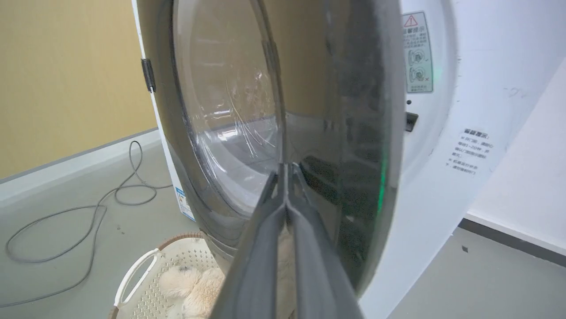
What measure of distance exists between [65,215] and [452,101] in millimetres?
1039

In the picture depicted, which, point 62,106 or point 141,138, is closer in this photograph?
point 62,106

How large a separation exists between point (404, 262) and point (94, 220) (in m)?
0.871

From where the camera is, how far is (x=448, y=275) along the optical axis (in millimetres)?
605

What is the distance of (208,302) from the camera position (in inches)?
15.92

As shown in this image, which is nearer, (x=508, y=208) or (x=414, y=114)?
(x=414, y=114)

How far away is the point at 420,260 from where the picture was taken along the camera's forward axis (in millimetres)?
309

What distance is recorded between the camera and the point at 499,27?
17.0 cm

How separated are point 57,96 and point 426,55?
3.597 feet

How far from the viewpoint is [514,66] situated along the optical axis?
0.573ft

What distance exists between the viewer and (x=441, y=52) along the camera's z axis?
209mm

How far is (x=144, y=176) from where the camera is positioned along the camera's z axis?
0.898 m

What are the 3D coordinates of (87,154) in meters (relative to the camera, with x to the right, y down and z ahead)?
(-0.822, -0.022, 0.898)

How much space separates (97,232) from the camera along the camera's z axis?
2.133 ft

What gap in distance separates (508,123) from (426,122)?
0.227 feet

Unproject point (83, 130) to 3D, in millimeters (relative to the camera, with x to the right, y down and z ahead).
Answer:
(-797, -119, 850)

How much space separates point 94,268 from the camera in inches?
21.85

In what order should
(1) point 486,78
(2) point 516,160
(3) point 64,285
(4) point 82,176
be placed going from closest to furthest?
(1) point 486,78, (3) point 64,285, (2) point 516,160, (4) point 82,176

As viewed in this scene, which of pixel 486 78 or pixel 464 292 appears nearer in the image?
pixel 486 78

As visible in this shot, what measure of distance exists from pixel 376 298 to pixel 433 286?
1.020ft

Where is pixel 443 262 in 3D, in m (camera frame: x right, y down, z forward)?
(0.487, 0.310, 0.637)

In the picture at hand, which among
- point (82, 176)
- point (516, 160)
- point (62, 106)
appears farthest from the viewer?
point (82, 176)

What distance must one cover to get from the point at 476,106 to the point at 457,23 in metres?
0.078
